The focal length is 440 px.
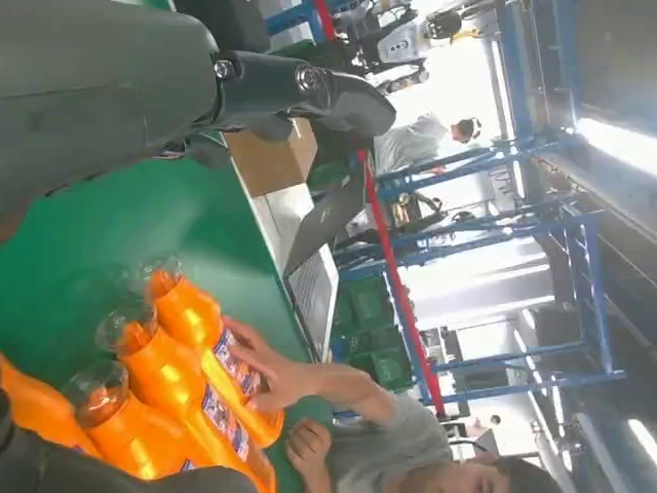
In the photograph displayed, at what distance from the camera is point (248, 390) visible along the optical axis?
529mm

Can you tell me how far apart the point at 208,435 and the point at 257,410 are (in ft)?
0.35

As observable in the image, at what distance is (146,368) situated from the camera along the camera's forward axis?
398mm

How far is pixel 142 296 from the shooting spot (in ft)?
1.52

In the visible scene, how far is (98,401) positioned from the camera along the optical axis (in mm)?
335

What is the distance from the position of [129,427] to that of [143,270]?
0.598 ft

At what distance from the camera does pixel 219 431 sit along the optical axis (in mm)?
444

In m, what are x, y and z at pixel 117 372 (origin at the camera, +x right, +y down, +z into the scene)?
(-0.179, 0.107, 0.359)

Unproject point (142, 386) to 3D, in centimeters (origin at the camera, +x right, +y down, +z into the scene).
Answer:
(-17.5, 13.2, 39.9)

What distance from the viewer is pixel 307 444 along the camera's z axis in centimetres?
70.9

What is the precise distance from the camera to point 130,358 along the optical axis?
0.40m

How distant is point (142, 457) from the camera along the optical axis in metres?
0.35

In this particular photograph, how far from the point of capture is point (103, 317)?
417 mm

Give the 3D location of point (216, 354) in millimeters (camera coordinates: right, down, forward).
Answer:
(-128, 122, 488)
